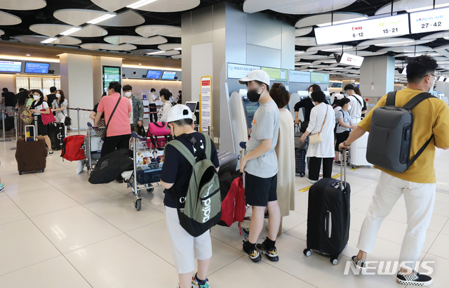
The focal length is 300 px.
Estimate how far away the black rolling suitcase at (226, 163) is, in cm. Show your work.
Edges: (220, 149), (220, 177)
Physical size ≈ 32.5 cm
Size in the image = 177 − 149 = 28 px
Depth = focal length × physical size / size in the image = 300 × 32.5 / 28 = 348.2 cm
